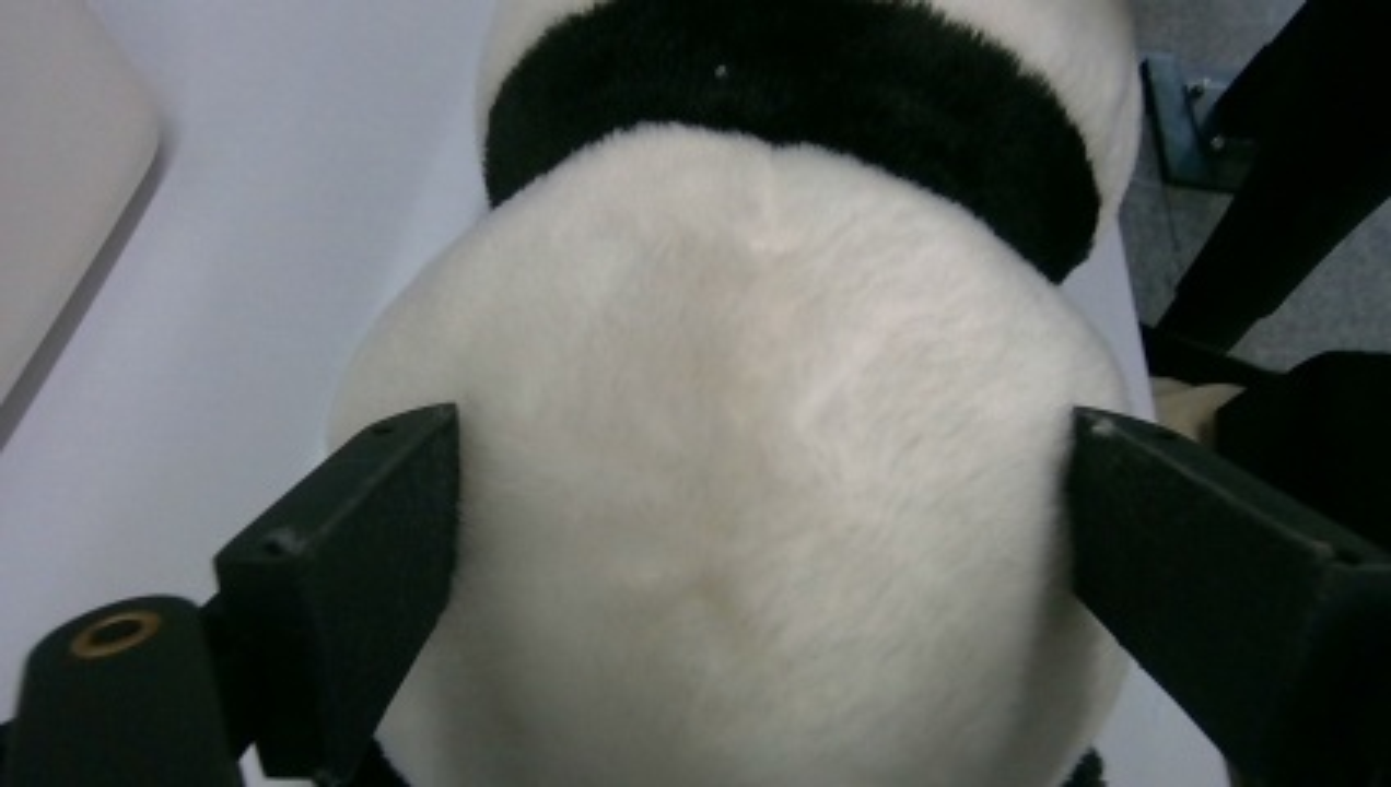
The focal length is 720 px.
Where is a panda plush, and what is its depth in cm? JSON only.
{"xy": [756, 457], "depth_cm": 8.4}
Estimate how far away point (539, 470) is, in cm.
8.9
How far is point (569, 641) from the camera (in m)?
0.086
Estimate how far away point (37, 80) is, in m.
0.191
